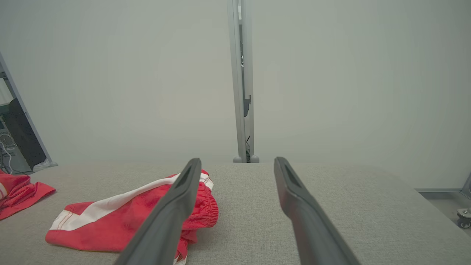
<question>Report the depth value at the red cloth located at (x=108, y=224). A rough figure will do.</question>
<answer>Roughly 28 cm</answer>
